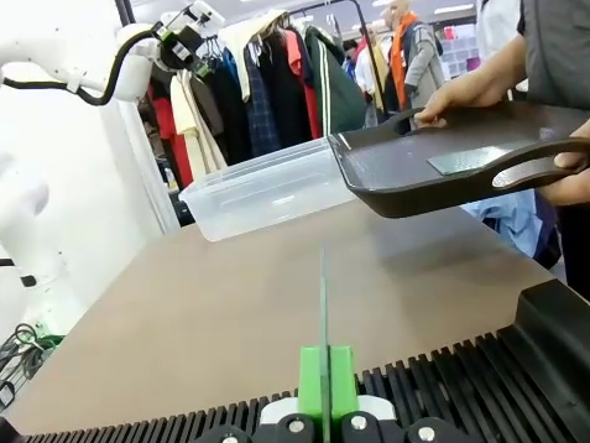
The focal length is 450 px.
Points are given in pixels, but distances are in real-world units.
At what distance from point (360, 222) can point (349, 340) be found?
33.2 cm

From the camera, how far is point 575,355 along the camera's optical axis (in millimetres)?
201

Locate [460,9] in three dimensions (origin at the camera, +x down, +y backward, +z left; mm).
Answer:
(-4179, -7584, -3147)

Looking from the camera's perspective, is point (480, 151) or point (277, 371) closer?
point (277, 371)

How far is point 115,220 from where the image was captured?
195.1 cm

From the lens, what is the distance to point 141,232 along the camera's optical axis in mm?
1969

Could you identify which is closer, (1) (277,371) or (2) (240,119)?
(1) (277,371)

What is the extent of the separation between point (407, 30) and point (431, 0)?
5.419 meters

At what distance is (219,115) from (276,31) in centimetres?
46.7

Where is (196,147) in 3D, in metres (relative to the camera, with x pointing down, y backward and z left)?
(-0.342, -2.012, 0.458)

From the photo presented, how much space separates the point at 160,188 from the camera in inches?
90.77

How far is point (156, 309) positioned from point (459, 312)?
15.37 inches

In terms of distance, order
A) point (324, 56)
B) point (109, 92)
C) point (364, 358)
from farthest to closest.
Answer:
point (324, 56)
point (109, 92)
point (364, 358)

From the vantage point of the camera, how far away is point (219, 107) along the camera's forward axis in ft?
6.468

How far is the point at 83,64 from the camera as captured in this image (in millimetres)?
879

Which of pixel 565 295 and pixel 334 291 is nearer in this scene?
pixel 565 295

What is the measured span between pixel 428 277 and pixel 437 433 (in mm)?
338

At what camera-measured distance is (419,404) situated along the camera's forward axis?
24.9 centimetres

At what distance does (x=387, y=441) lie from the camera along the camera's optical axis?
9.9 centimetres

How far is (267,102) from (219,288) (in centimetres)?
147.4

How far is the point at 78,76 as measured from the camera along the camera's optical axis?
88.4 cm

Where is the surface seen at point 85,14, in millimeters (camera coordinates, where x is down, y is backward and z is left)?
(-1024, -1863, 1032)

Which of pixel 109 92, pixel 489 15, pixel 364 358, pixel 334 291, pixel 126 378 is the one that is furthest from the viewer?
pixel 489 15
